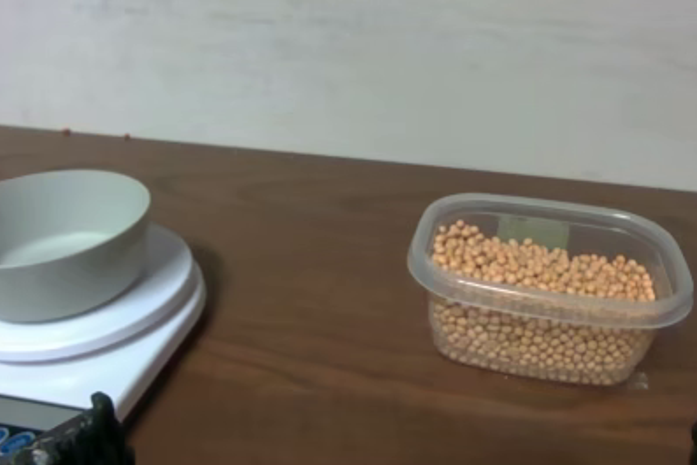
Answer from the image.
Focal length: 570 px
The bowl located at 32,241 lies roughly 36.7 cm from the fingertips.
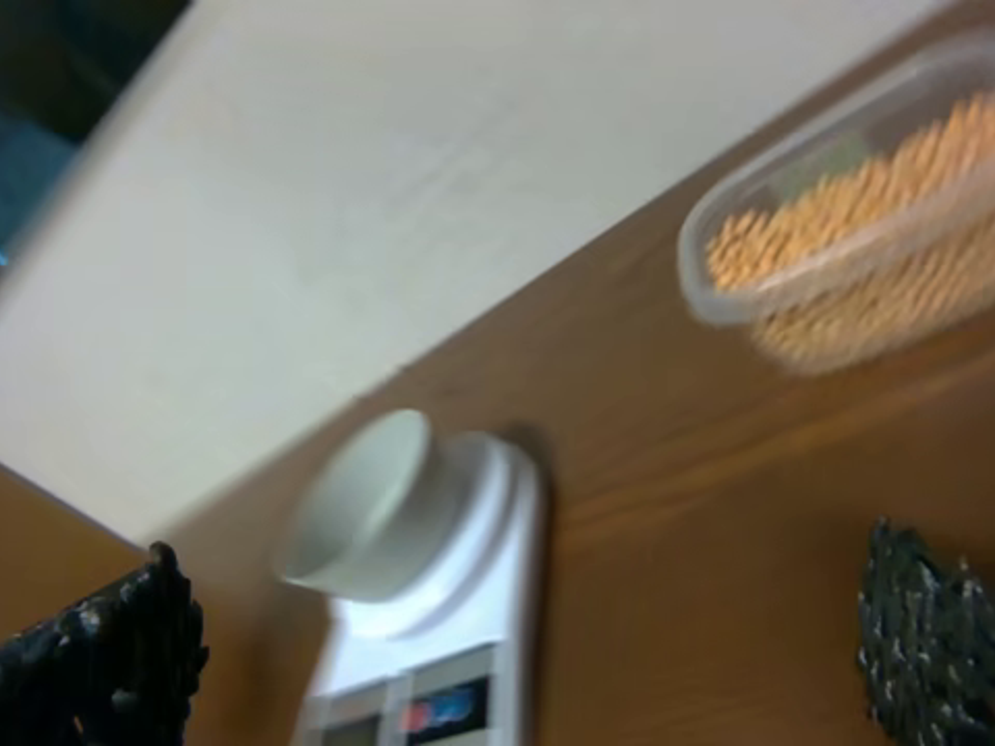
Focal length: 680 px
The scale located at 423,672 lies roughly 27.2 cm from the fingertips.
